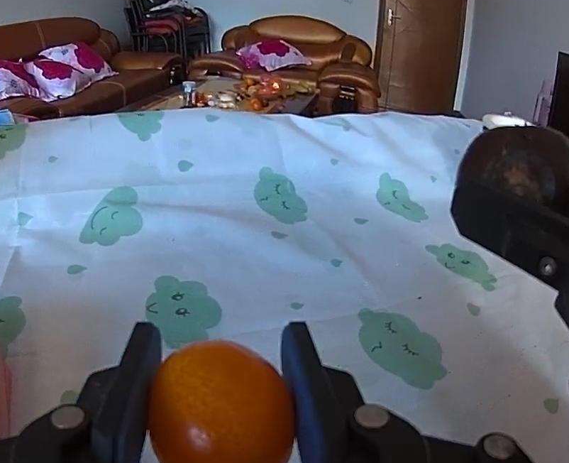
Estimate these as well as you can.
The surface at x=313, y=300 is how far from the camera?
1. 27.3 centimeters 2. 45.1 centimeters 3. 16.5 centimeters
1.

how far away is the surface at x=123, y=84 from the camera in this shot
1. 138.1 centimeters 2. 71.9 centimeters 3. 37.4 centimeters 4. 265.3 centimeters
4.

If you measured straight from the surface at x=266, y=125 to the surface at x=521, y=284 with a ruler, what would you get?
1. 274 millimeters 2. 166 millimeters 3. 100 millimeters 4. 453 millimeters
1.

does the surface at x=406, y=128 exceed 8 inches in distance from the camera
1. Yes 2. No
1.

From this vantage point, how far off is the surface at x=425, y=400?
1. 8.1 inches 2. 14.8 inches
1.

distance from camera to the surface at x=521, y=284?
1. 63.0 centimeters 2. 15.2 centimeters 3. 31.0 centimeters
3.

